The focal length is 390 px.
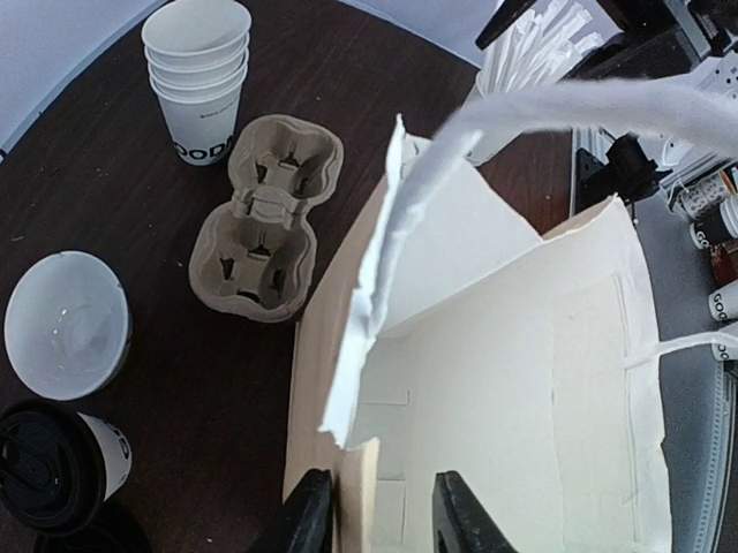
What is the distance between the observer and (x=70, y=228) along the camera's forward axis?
0.30 meters

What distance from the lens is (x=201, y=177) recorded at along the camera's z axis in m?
0.36

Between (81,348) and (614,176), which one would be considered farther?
(614,176)

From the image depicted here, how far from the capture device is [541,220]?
19.54 inches

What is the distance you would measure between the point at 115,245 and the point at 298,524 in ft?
1.17

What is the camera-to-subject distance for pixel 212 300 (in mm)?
288

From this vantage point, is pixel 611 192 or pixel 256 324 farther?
pixel 611 192

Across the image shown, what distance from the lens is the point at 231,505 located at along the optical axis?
0.921ft

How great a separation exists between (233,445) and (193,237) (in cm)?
19.6

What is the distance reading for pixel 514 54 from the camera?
0.30 metres

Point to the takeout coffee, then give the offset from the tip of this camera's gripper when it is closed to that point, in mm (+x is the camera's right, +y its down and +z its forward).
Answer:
(102, 452), offset (-174, 49, 92)

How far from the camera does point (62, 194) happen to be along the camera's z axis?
0.31m

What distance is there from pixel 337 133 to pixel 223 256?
0.21 meters

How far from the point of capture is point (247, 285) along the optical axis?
1.122 feet

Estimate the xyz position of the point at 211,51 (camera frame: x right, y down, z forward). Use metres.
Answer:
(-0.121, -0.171, 0.227)

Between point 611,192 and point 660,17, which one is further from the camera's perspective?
point 611,192

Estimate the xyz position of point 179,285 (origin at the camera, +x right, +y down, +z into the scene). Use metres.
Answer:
(-0.185, -0.003, 0.326)

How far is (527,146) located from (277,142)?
0.38m
